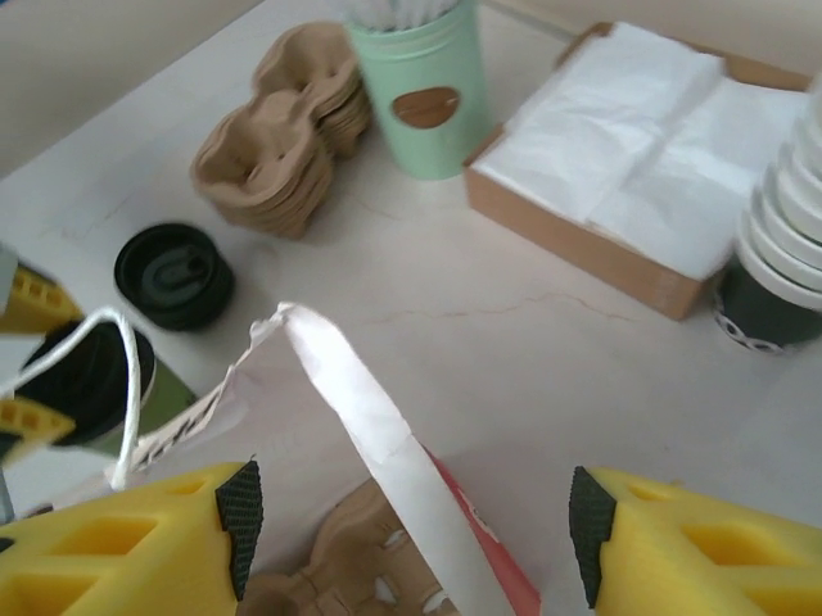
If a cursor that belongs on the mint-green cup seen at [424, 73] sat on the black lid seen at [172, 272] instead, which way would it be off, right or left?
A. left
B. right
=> A
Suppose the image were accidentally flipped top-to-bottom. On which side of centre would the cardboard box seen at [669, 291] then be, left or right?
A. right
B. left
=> A
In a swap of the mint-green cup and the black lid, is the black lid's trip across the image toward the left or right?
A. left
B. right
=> B
